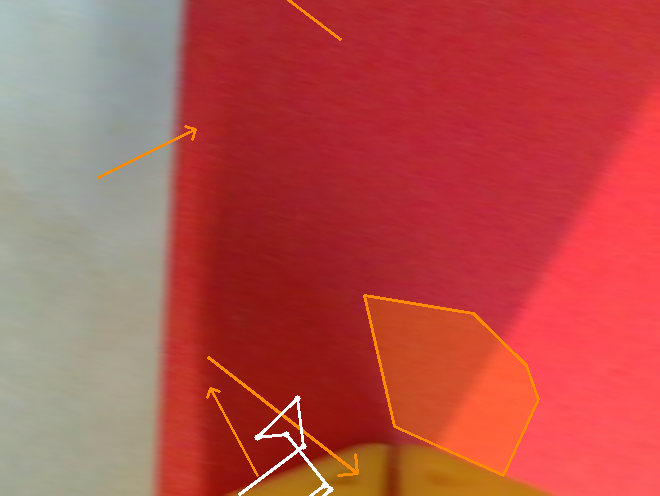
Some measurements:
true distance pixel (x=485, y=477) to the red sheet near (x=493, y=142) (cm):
4.4
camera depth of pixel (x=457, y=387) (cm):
9.6
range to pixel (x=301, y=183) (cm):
7.5
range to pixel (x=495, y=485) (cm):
7.6
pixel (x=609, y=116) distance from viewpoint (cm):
9.6
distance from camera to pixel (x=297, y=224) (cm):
7.6
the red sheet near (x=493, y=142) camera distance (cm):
8.7
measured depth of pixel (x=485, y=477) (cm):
7.8
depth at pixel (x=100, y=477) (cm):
7.3
